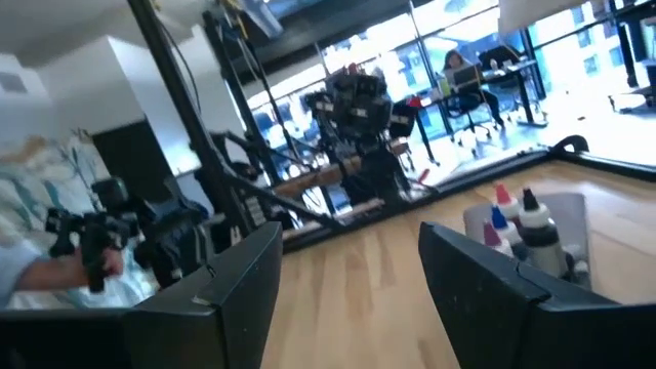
Input: Report the depth value at the spot at 92,142.
Options: 0.41 m | 0.77 m | 2.72 m | 1.45 m
Output: 2.72 m
Input: From where this photo was taken, how far away is the bottles near 513,231?
Options: 0.08 m | 0.16 m | 0.33 m
Output: 0.33 m
Input: How far off is the spot at 68,158 from whoever took this picture?
Options: 2.38 m | 1.13 m
Output: 2.38 m
Input: Depth-wise, which is further back, the spot at 120,241 or the spot at 175,303?
Options: the spot at 175,303 | the spot at 120,241
Output: the spot at 120,241
Input: Depth estimate for the spot at 405,82, please.
Options: 1.06 m | 1.68 m | 4.17 m | 2.64 m
Output: 4.17 m
Input: Of the spot at 566,262 and the spot at 67,200, which is a longer way from the camera?
Options: the spot at 566,262 | the spot at 67,200
Output: the spot at 67,200
